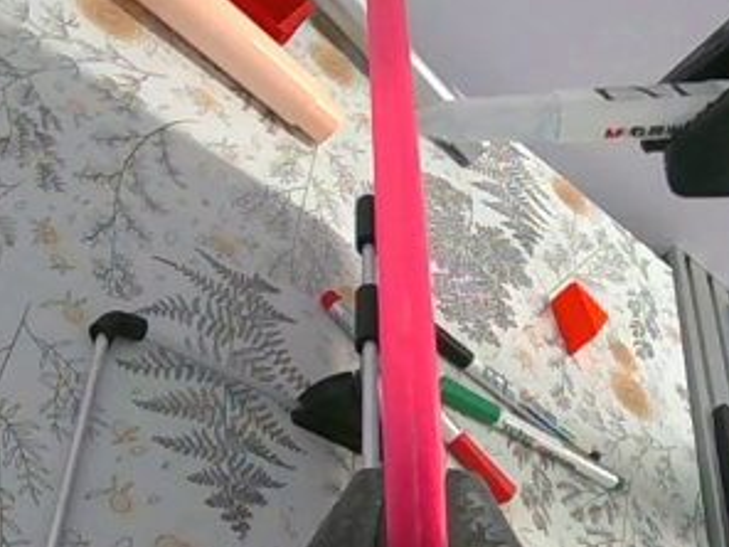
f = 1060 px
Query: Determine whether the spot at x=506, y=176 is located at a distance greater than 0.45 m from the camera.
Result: Yes
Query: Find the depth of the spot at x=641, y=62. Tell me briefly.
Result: The estimated depth of the spot at x=641, y=62 from the camera is 0.860 m.
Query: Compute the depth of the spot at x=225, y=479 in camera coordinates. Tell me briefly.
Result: The spot at x=225, y=479 is at a depth of 0.432 m.
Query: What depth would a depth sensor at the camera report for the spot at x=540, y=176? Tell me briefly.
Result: Along the camera's viewing axis, the spot at x=540, y=176 is 0.855 m out.
